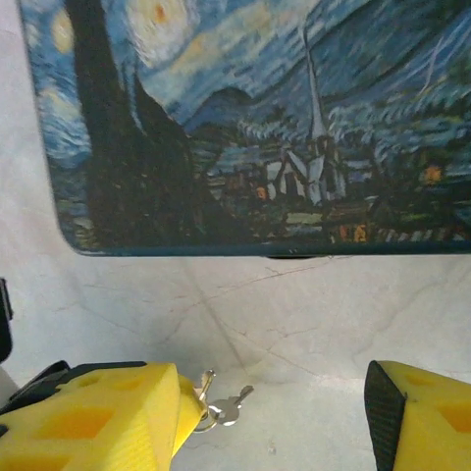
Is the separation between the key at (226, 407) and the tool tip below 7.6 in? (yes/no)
Yes.
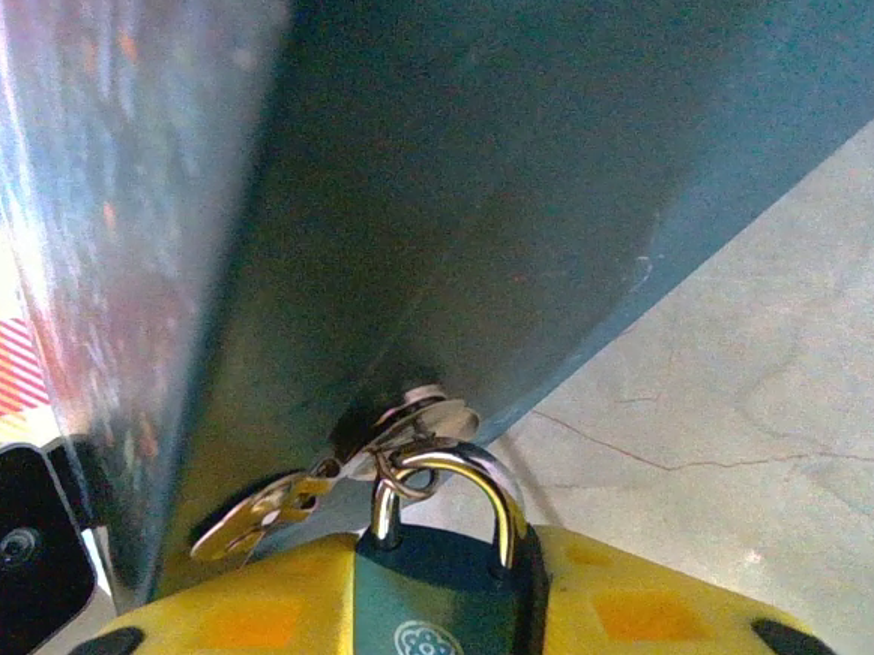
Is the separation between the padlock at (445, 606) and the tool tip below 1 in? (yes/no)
Yes.
